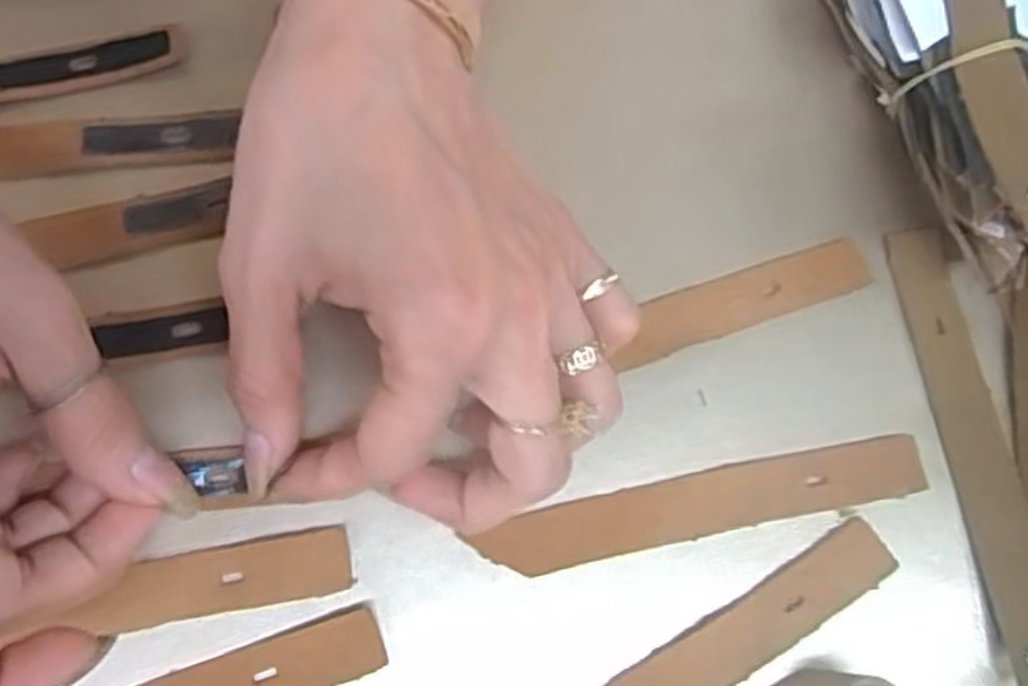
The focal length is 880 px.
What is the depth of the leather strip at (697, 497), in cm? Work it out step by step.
Opposite edges: (478, 552), (920, 461)
True size ≈ 12.3 cm
Apparent size = √((920 - 478)² + (552 - 461)²) = 451 px
Depth = focal length · true size / apparent size = 880 · 12.3 / 451 = 24.0 cm
